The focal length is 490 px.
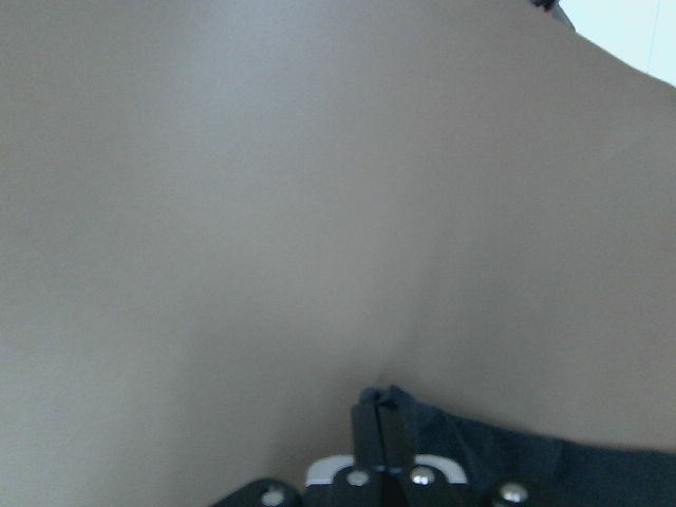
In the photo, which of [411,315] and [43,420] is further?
[411,315]

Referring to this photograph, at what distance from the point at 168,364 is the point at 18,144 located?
0.108 m

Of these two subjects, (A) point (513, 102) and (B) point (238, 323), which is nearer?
(B) point (238, 323)

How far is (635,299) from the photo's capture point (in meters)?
0.286

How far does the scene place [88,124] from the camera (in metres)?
0.207

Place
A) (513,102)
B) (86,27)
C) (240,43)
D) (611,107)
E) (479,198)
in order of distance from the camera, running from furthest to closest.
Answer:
(611,107) > (513,102) > (479,198) > (240,43) > (86,27)

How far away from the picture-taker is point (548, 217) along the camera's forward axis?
10.84 inches

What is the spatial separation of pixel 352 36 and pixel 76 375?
0.207 metres

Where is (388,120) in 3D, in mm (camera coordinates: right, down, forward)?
(26, -70, 254)

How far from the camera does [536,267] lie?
265 mm

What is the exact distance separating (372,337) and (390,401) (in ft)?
0.252

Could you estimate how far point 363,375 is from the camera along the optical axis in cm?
22.3

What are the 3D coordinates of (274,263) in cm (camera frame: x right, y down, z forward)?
(-2.9, 0.3, 21.8)

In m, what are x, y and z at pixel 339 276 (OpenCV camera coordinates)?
(0.000, 0.009, 0.227)

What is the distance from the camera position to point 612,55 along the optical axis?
32.3 cm

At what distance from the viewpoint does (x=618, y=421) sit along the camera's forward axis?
26.9 cm

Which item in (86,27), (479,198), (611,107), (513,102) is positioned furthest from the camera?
(611,107)

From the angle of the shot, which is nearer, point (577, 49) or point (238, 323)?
point (238, 323)

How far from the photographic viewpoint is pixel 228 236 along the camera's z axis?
21.4 cm

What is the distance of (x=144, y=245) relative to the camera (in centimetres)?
20.4

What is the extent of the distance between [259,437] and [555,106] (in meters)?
0.250

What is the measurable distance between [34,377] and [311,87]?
0.573 ft

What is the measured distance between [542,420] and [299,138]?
18.8cm
